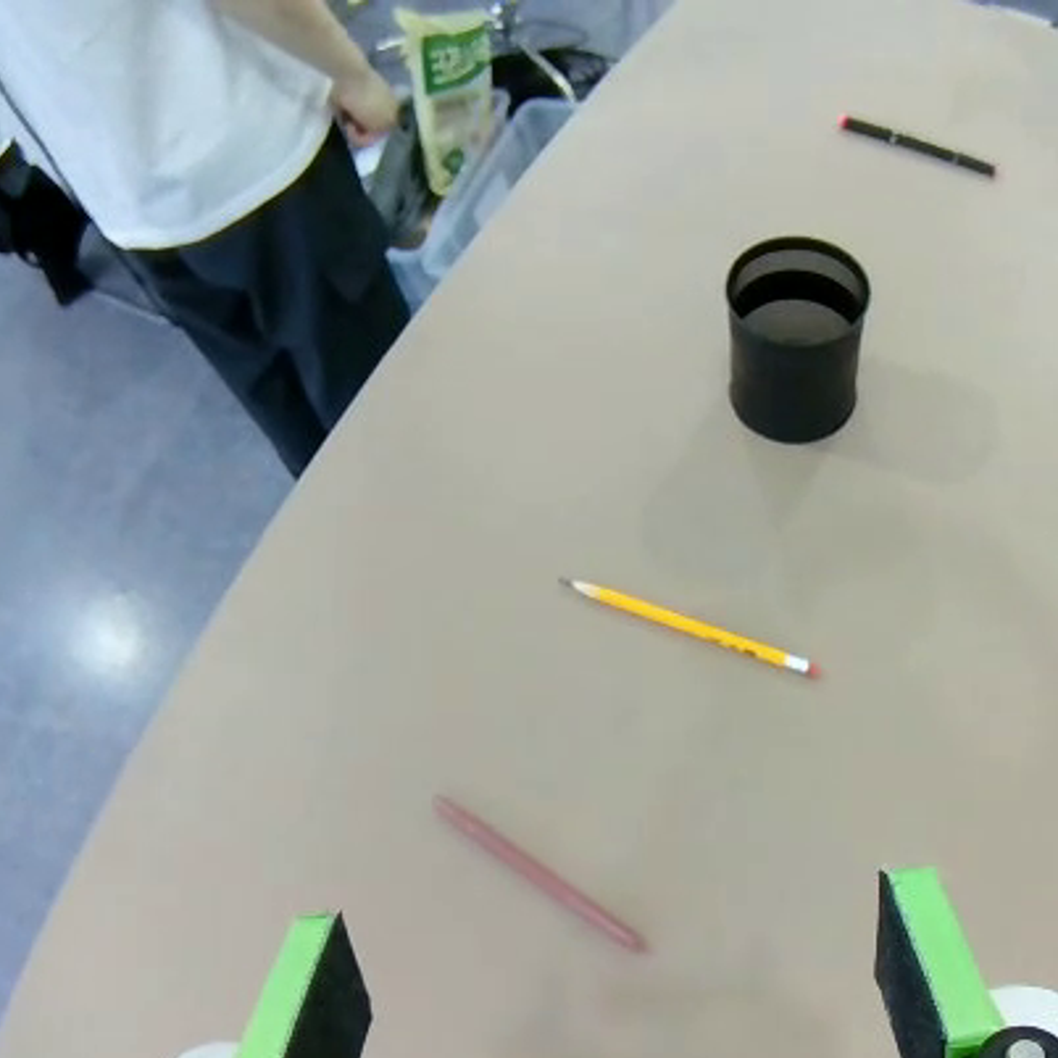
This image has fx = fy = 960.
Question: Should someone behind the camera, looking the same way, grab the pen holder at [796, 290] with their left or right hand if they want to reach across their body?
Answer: left

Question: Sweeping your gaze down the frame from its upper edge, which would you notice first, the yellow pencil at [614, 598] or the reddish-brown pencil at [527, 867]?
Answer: the yellow pencil

